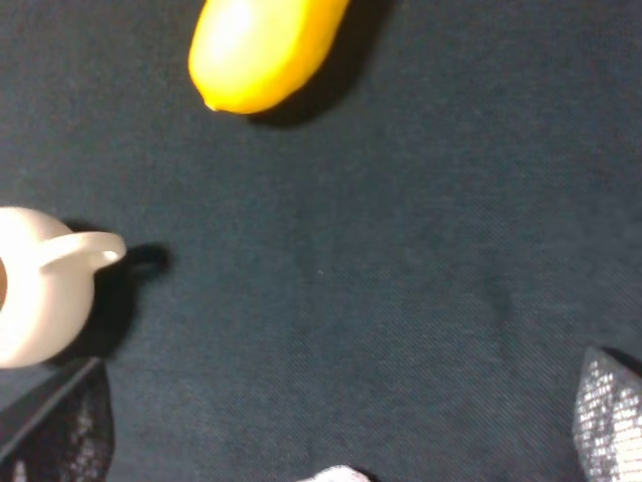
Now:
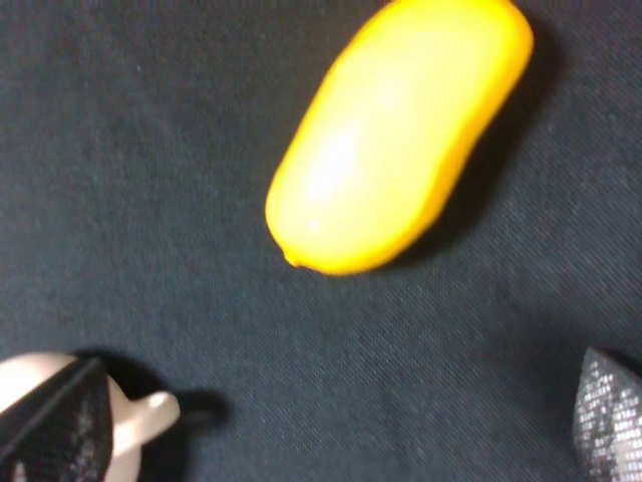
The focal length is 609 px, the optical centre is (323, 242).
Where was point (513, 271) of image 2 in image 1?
[386, 115]
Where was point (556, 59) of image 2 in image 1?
out of view
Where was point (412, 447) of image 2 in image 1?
[315, 269]
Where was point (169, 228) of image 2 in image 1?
[126, 115]
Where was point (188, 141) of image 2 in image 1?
[143, 47]
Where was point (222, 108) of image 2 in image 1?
[169, 20]
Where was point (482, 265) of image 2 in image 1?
[363, 114]
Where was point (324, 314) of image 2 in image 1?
[245, 169]
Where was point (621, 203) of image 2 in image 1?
[460, 53]
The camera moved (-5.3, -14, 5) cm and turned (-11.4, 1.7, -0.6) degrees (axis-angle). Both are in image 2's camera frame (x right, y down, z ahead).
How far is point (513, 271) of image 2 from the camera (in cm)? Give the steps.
In image 1: (386, 115)
Lens distortion: small
Without the rotation = (386, 115) rotated by (11.4, -1.7, 0.6) degrees = (373, -18)
Shift in y = -18 - 271 = -289 px
Pixels from centre = -18 - 242 = -260 px
Depth = (focal length × move down - pixels from centre × move ahead) / shift = (609 × (-14) - (-260) × 5) / (-289) = (-8526 - (-1300)) / (-289) = -7226 / (-289) = 25.0 cm
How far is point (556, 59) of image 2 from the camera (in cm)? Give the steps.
In image 1: out of view, so can't triangulate
Depth by eye ≈ 23.8 cm
